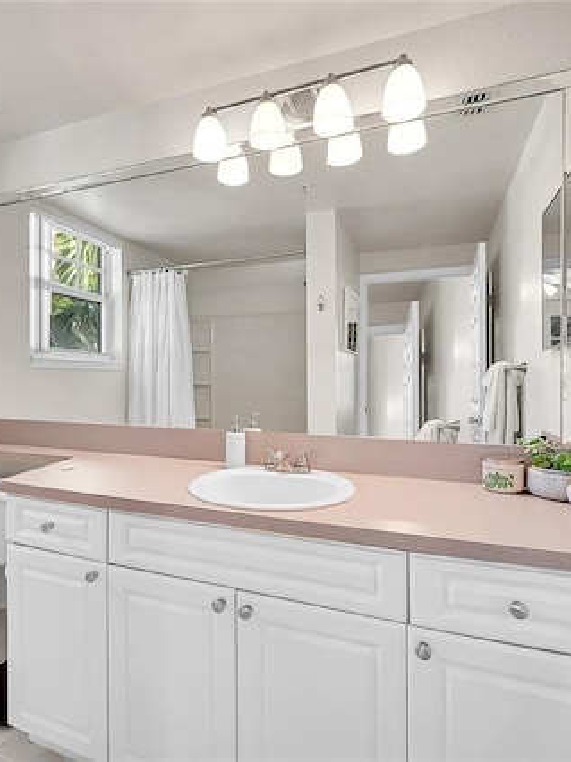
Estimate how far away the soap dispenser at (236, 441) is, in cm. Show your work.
Endpoints: (235, 415), (235, 467)
Real span ≈ 18.8 cm
Span in the image = 467 - 415 = 52 px
Focal length ≈ 470 px
Depth = focal length × real span / span in the image = 470 × 18.8 / 52 = 169.9 cm
